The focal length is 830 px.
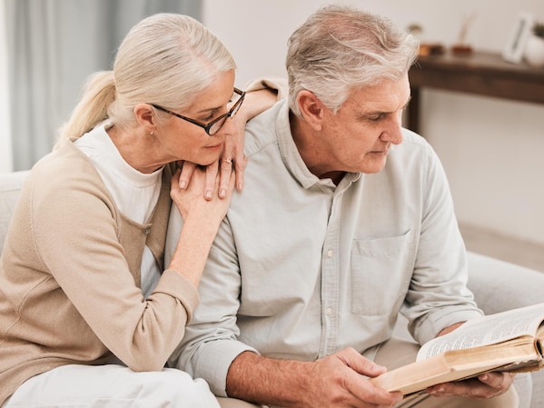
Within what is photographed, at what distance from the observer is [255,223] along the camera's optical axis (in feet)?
5.56

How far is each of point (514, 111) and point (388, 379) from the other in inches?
110

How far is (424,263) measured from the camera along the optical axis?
5.95 feet

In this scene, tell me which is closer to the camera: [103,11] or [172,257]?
[172,257]

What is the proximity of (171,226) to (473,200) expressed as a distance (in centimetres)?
279

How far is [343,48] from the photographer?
1.57 meters

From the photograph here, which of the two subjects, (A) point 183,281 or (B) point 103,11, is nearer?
(A) point 183,281

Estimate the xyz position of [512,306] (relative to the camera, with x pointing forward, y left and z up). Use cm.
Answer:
(198, -57, -24)

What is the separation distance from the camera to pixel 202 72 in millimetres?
1508

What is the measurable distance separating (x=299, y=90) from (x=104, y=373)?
659 millimetres

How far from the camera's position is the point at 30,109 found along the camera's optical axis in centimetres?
331

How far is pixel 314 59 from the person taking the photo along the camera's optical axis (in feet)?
5.29

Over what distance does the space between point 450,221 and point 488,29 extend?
2.40 metres

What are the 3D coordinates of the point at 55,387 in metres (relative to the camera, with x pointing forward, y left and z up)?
(1.49, 0.39, -0.33)

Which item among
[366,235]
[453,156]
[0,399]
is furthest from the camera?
[453,156]

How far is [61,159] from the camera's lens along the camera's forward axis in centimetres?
154

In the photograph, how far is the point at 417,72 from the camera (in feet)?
12.8

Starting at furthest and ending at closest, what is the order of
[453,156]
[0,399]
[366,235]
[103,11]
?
[453,156]
[103,11]
[366,235]
[0,399]

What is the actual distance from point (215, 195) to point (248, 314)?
28 cm

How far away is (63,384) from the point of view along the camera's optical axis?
1.49 m

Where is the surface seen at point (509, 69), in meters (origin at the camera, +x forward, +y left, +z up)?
(3.54, -1.01, 0.57)

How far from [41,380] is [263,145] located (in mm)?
639
